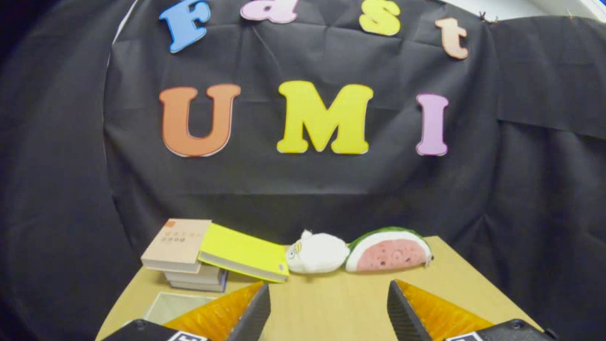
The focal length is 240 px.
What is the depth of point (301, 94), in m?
0.80
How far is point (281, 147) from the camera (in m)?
0.83
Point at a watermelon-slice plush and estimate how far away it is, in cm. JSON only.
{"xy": [389, 248], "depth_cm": 67.1}
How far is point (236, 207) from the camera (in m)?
0.83
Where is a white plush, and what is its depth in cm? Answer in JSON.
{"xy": [316, 254], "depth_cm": 63.5}
